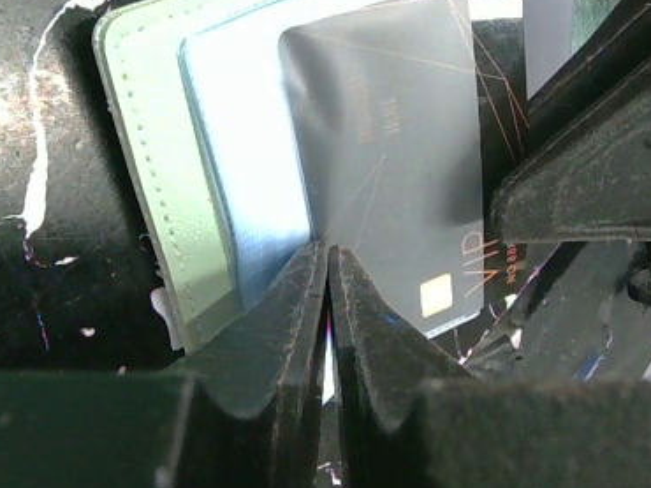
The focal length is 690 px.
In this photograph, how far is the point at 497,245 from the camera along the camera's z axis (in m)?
0.17

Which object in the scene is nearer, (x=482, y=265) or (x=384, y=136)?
(x=384, y=136)

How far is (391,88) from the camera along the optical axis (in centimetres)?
13.5

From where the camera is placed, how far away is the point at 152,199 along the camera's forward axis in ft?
0.39

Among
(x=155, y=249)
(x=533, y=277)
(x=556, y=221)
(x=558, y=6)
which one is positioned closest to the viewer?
(x=155, y=249)

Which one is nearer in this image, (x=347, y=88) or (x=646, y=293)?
(x=347, y=88)

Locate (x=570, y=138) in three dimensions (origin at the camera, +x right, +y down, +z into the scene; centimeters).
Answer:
(5.1, -2.2, 14.1)

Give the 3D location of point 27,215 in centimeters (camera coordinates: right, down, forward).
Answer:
(-4.7, -0.5, 10.9)

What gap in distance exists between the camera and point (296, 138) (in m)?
0.13

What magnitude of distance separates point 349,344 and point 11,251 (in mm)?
56

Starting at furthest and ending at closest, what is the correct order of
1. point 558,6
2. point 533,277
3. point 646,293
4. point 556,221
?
1. point 646,293
2. point 533,277
3. point 558,6
4. point 556,221

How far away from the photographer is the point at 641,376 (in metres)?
0.39

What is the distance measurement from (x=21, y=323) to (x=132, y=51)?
4.7 cm

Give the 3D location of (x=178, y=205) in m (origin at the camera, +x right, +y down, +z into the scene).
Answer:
(-0.026, -0.007, 0.121)

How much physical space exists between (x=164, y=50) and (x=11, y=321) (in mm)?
50

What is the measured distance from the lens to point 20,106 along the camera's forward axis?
0.10 m

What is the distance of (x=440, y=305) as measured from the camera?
169 mm

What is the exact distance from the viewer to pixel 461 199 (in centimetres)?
15.3

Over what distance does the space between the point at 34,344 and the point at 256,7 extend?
69 millimetres

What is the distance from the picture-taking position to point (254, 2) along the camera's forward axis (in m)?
0.12

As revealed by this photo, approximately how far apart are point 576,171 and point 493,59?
1.14 inches

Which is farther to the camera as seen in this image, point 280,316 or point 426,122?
point 426,122

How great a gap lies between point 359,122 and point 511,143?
0.123ft
